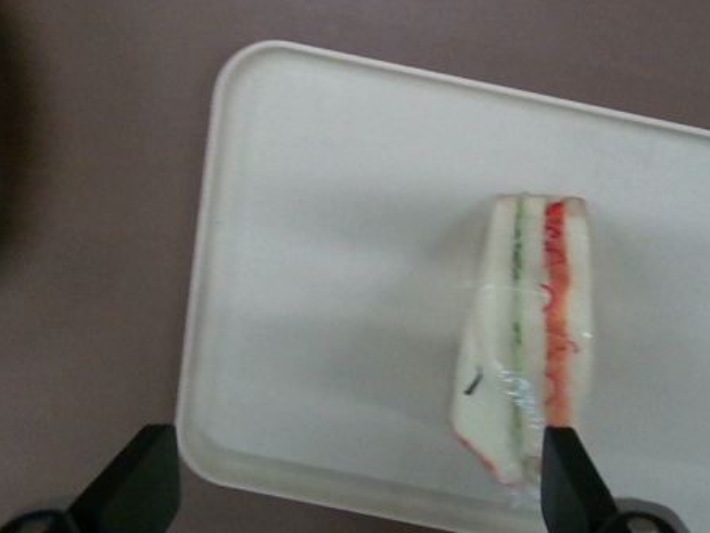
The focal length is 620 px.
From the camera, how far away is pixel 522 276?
27.8cm

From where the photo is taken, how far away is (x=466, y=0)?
0.304 meters

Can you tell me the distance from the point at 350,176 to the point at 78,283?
0.571 feet

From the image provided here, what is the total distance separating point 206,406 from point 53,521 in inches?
11.07

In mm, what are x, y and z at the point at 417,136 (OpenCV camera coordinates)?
(33, -69, 325)

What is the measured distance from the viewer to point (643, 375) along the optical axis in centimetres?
34.7

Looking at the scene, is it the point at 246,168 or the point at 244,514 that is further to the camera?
the point at 244,514

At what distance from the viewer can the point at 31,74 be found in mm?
344

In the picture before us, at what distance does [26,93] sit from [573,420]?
0.331 metres

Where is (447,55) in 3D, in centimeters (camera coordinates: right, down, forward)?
(4.8, -11.0, 31.3)

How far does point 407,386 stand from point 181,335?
5.43 inches

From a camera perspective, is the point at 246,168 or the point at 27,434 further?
the point at 27,434

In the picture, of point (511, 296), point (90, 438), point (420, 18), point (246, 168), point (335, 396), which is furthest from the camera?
point (90, 438)

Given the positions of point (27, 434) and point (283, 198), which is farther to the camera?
point (27, 434)

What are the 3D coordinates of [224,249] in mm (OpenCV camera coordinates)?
(-73, -10, 359)

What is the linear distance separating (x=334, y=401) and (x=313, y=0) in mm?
227

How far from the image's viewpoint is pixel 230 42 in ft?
1.071

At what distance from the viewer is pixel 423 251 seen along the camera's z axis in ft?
1.127

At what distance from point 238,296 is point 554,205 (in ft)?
0.606

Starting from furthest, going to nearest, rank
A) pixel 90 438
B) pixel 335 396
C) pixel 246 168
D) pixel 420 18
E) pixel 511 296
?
pixel 90 438 → pixel 335 396 → pixel 246 168 → pixel 420 18 → pixel 511 296

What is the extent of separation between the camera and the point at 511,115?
12.41 inches

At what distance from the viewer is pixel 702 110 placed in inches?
11.88

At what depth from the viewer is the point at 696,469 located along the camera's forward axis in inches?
14.16
